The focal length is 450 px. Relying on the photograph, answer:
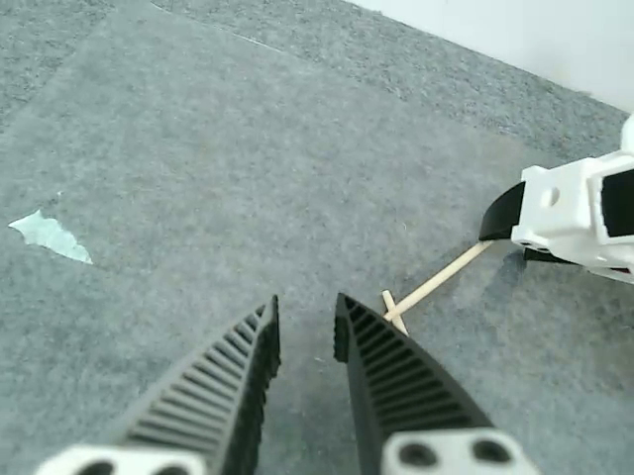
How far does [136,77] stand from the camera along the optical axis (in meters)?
0.235

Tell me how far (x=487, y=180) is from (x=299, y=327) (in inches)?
6.10

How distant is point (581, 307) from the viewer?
25.8 cm

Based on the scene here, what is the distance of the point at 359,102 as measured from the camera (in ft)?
0.901

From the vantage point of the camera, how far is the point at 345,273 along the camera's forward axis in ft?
0.738

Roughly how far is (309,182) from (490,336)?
12.4 centimetres

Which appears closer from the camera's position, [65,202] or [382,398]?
[382,398]

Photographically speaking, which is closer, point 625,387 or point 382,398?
point 382,398

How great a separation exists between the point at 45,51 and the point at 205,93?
0.081 metres

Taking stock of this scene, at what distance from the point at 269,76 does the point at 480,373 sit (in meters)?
0.200

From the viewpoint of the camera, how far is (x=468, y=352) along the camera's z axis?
0.746 ft

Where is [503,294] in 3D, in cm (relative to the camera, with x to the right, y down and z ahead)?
(10.7, 3.3, 24.6)

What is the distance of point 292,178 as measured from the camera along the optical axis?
0.774ft

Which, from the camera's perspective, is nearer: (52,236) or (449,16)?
(52,236)

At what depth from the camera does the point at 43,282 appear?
0.606ft

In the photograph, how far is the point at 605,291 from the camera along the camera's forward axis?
0.268 metres

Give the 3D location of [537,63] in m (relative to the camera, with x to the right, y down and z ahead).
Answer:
(0.188, -0.140, 0.369)

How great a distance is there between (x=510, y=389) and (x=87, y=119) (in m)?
0.247

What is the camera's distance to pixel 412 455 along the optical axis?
7.6cm

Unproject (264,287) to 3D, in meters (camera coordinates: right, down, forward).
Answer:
(-0.020, 0.025, 0.210)

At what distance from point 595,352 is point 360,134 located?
17.9 centimetres

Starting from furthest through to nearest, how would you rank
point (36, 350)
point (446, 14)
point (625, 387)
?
point (446, 14) > point (625, 387) > point (36, 350)

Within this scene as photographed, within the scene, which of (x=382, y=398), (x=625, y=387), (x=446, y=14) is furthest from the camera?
(x=446, y=14)
